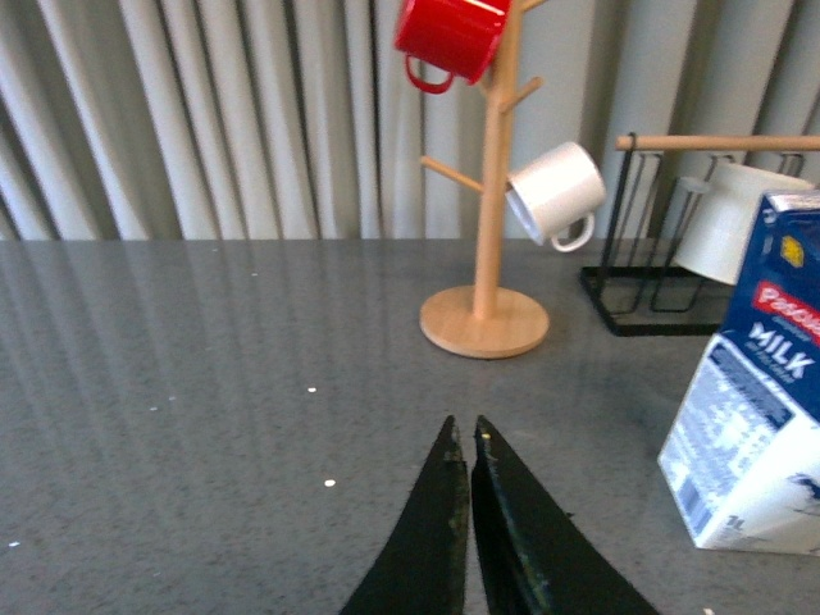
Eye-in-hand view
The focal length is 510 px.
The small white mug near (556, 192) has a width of 8 centimeters.
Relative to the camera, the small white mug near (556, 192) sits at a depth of 43 centimeters.
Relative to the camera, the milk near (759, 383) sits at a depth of 27 centimeters.
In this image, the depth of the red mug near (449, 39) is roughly 35 centimeters.
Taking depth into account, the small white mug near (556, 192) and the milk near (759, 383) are 22 centimeters apart.
